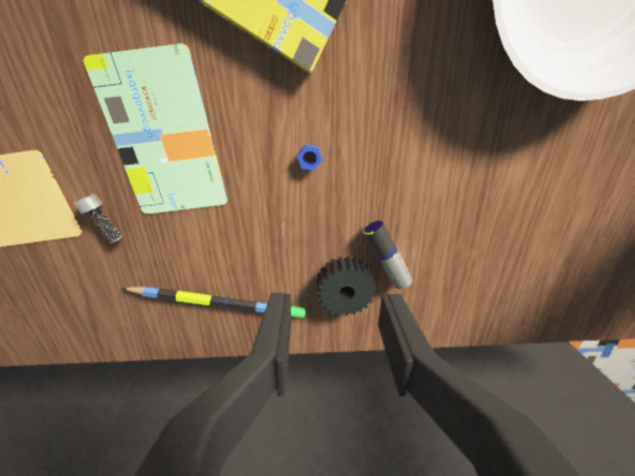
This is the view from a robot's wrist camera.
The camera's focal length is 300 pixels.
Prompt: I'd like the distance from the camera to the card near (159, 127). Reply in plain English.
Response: The distance from the camera to the card near (159, 127) is 16.7 centimetres.

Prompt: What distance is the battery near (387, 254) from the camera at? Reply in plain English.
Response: Measured from the camera, the battery near (387, 254) is 19.3 centimetres away.

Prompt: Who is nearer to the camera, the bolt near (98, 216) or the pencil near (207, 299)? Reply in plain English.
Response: The nearer to the camera, of the bolt near (98, 216) and the pencil near (207, 299), is the bolt.

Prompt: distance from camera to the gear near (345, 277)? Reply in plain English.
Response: The z-distance from the camera to the gear near (345, 277) is 19.7 centimetres.

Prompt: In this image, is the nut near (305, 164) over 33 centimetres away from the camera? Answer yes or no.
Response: no

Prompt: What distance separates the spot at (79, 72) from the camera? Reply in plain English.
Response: Relative to the camera, the spot at (79, 72) sits at a depth of 15.5 centimetres.

